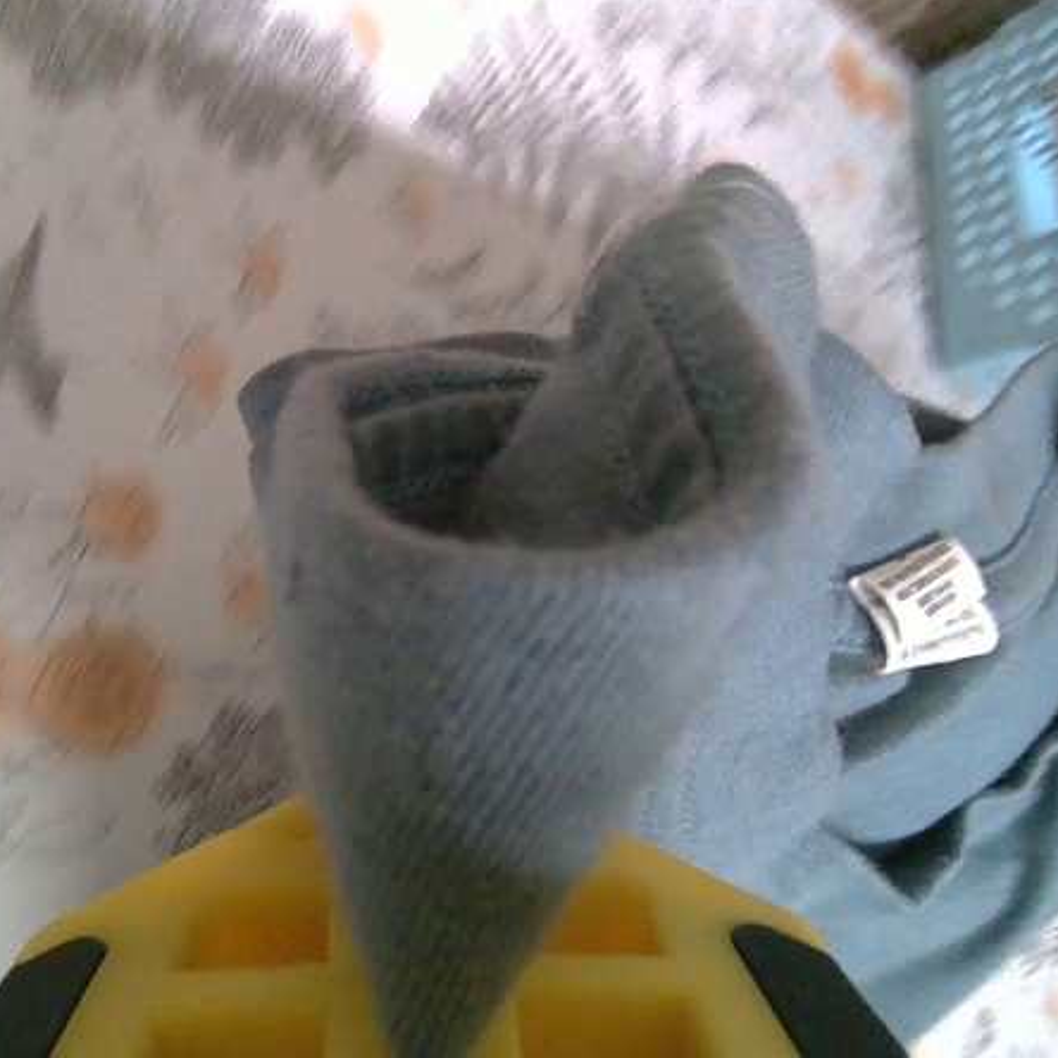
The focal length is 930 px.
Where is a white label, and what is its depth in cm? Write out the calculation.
Location: (923, 599)
Edge pixels: (907, 553), (944, 661)
Size in pixels = √((944 − 907)² + (661 − 553)²) = 114 px
Actual size ≈ 2.2 cm
Distance from the camera = focal length × actual size ÷ size in pixels = 930 × 2.2 ÷ 114 = 17.9 cm
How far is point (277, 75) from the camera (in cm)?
26.5
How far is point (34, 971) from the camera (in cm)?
6.1
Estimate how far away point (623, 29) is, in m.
0.373
